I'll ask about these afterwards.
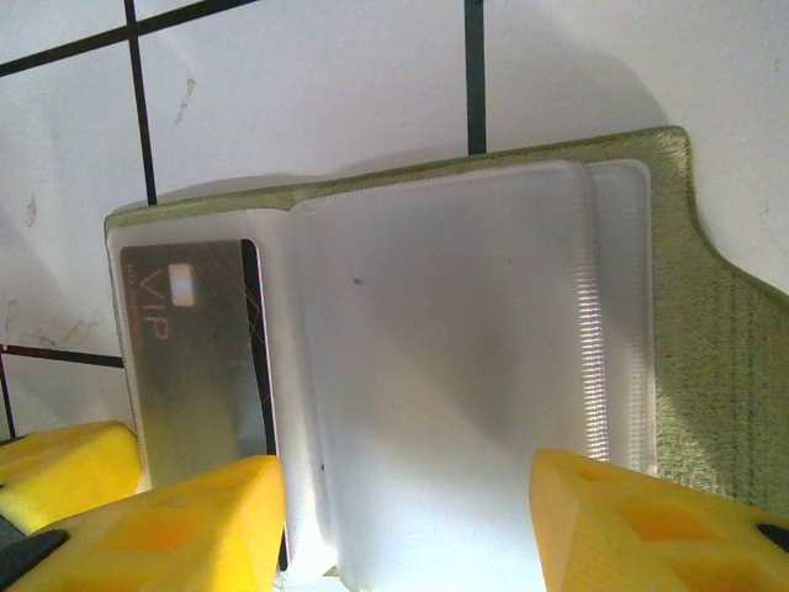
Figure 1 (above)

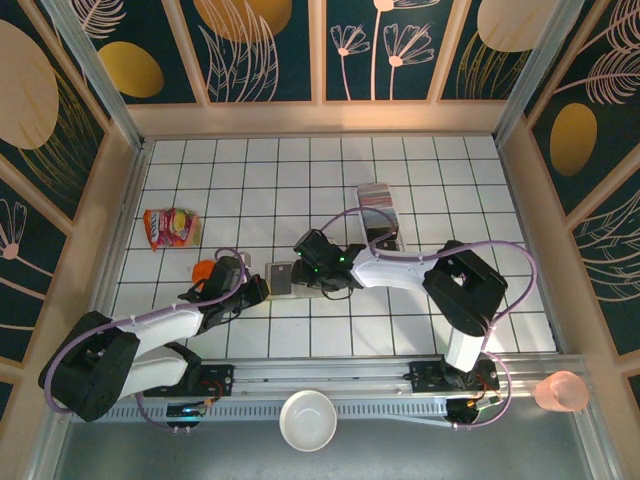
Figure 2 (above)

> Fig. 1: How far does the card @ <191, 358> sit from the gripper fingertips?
71 mm
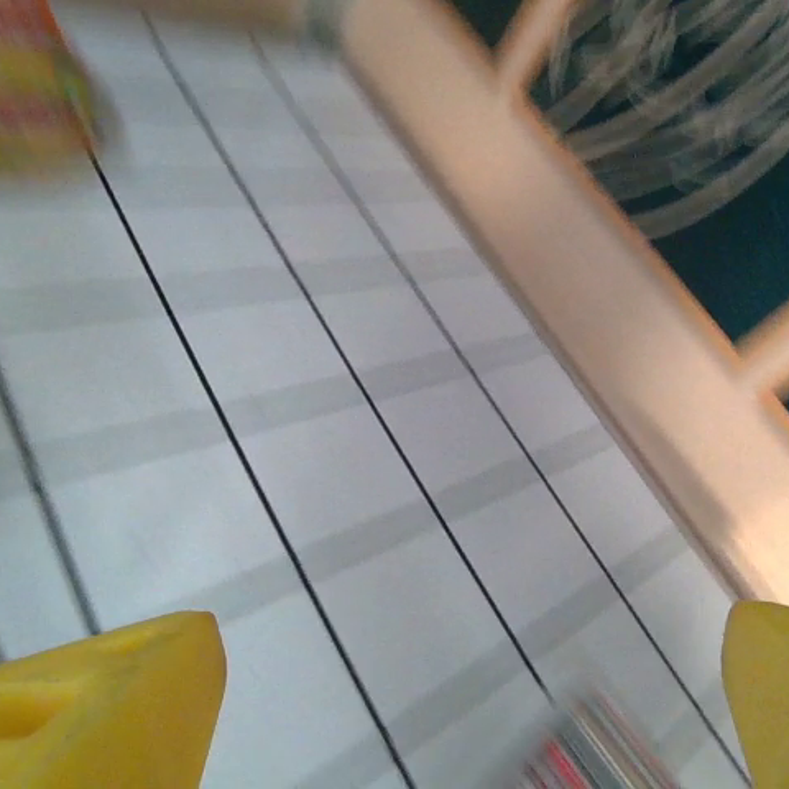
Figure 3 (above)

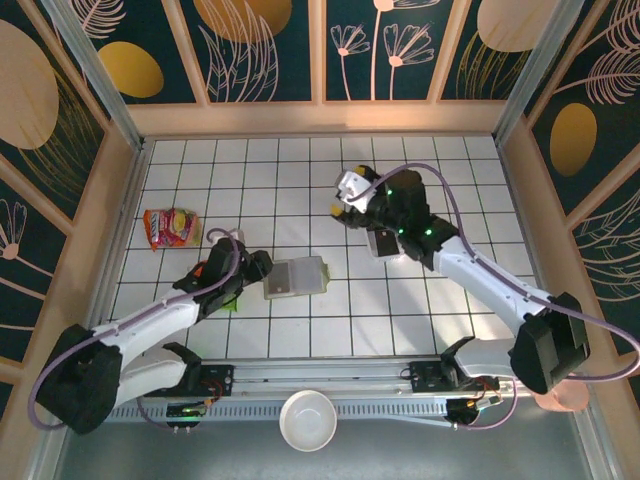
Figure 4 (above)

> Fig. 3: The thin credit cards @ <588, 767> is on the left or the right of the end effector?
right
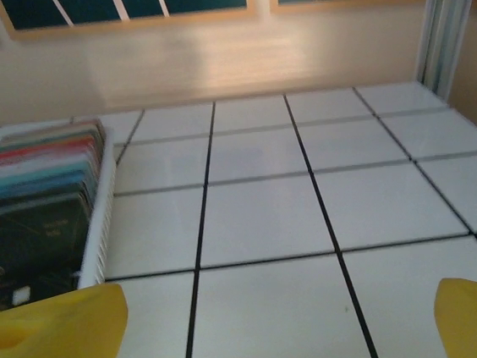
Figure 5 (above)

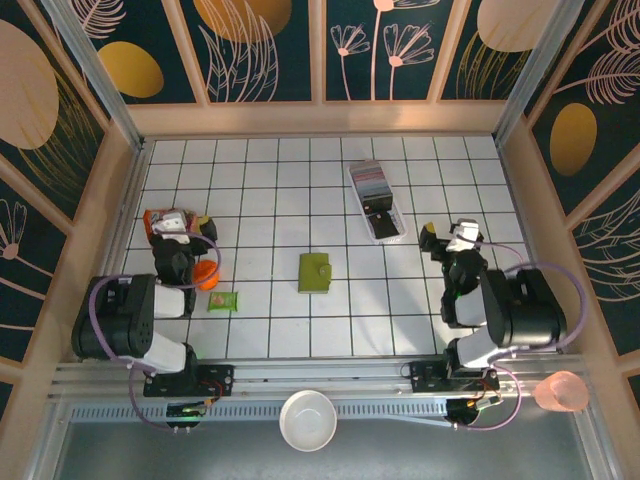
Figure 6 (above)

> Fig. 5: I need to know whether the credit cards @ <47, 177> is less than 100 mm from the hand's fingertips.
no
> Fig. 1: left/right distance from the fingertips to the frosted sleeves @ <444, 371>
right by 8 mm
